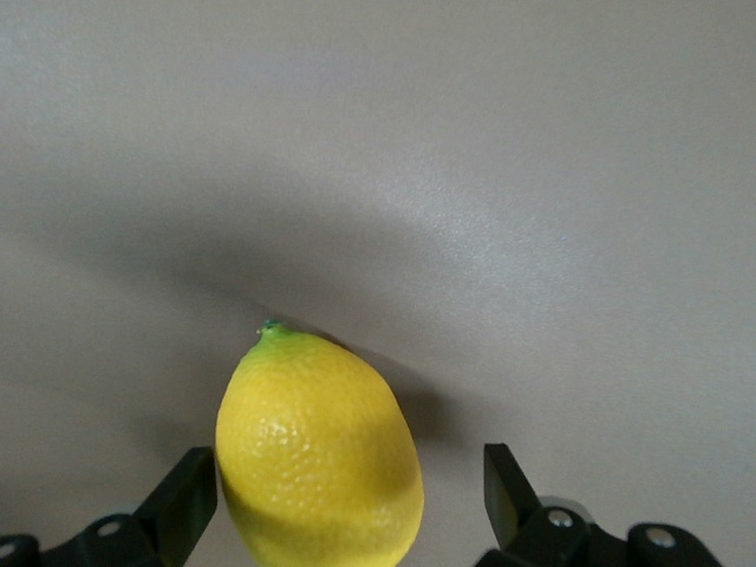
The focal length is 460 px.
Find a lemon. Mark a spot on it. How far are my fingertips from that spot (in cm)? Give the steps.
Where the fingertips would meet: pixel (350, 451), depth ≈ 16.4 cm
Lemon: pixel (319, 463), depth ≈ 12.8 cm
Forward = object depth − fingertip depth = 12.8 − 16.4 = -3.6 cm
Right of the fingertips ≈ -0.6 cm
Down from the fingertips ≈ -1.0 cm
Straight-line distance = √(forward² + right² + down²) = √((-3.6)² + (-0.6)² + (-1.0)²) = 3.8 cm
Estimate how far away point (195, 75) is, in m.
0.170
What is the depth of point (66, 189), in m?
0.172
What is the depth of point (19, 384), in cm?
17.6
